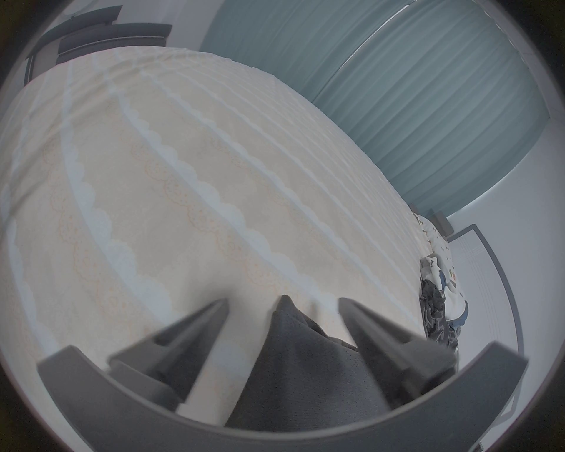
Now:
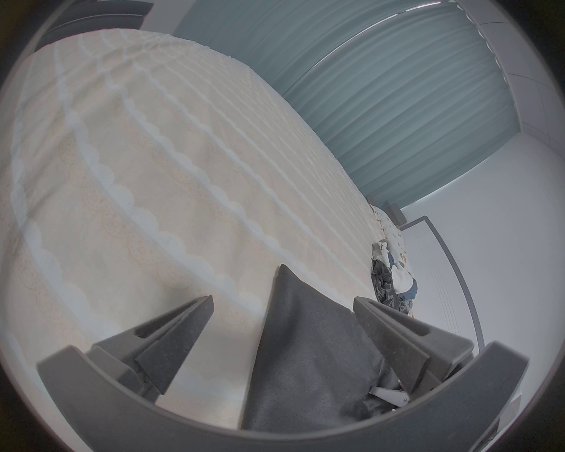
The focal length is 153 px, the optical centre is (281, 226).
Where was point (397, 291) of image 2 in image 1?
[448, 319]
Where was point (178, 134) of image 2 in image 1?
[170, 128]
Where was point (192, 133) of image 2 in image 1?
[189, 126]
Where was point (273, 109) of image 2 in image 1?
[300, 110]
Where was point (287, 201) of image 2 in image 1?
[313, 206]
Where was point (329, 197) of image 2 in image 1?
[370, 203]
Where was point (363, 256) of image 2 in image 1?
[411, 276]
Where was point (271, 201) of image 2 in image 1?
[289, 204]
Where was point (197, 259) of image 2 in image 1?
[152, 285]
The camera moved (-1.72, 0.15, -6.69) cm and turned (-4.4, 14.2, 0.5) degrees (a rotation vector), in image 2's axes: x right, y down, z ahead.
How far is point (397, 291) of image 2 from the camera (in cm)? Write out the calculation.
In image 1: (448, 319)
Lens distortion: too large to triangulate
Depth by eye ≈ 43.0 cm
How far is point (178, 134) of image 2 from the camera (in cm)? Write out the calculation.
In image 1: (170, 128)
Lens distortion: too large to triangulate
Depth by eye ≈ 14.9 cm
